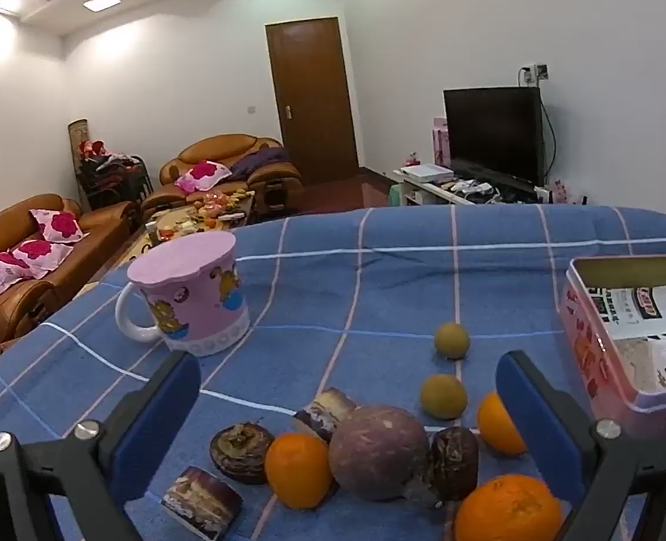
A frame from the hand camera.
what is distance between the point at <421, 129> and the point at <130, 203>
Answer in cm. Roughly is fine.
Approximately 275 cm.

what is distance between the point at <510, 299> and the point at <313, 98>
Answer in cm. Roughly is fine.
Approximately 420 cm.

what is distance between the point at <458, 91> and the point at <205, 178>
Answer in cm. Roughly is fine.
Approximately 236 cm.

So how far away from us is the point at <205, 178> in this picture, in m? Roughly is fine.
Approximately 3.12 m.

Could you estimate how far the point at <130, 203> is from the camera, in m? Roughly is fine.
Approximately 3.04 m.

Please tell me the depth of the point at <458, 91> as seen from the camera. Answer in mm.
Approximately 1704 mm.

